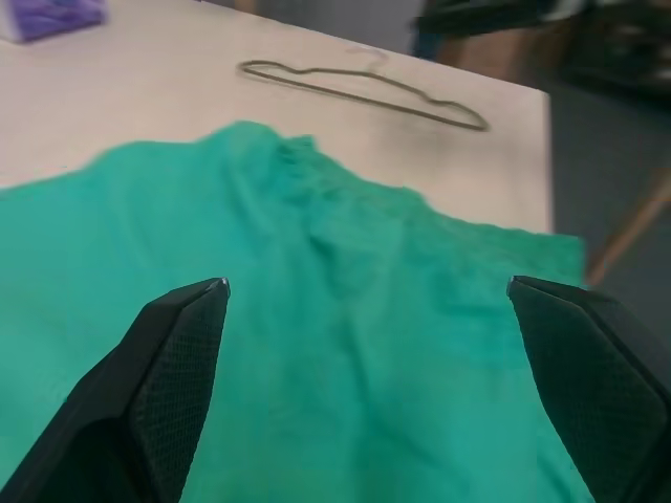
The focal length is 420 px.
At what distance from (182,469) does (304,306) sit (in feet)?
0.477

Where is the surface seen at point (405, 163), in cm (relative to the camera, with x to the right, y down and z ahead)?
(6.1, -7.9, 36.8)

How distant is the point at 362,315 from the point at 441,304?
49mm

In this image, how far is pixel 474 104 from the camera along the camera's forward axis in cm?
48.7

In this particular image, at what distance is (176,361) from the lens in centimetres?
7.1

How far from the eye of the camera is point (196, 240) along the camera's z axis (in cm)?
24.1

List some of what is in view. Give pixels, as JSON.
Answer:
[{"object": "wire hanger", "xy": [362, 92]}]

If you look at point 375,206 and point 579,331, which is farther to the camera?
point 375,206

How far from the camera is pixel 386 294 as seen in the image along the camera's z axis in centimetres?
22.8

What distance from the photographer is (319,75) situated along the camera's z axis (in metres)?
0.487

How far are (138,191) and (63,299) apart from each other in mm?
93

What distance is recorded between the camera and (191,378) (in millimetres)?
78

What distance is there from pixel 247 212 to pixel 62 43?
1.230 ft

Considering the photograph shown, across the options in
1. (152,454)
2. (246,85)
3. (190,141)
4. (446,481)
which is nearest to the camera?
(152,454)

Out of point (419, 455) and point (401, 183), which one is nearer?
point (419, 455)

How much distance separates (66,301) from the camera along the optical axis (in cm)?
20.0

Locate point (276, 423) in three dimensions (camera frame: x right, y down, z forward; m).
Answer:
(-0.025, 0.072, 0.174)

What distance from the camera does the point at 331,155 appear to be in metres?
0.361
